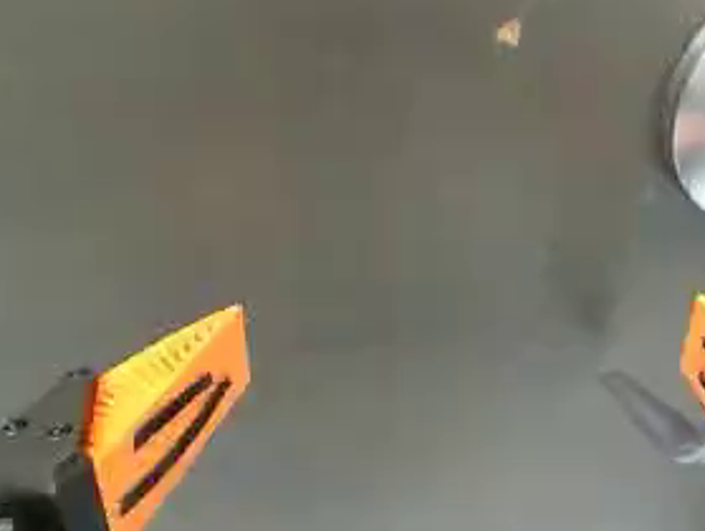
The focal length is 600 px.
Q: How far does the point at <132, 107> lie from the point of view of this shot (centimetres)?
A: 17.9 cm.
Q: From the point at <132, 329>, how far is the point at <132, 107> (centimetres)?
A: 8.3 cm.
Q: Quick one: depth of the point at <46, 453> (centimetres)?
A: 12.7 cm.
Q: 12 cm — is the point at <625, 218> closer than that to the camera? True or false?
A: False.
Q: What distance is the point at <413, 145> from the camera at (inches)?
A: 7.2 in.
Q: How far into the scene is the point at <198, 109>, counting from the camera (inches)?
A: 7.0 in.
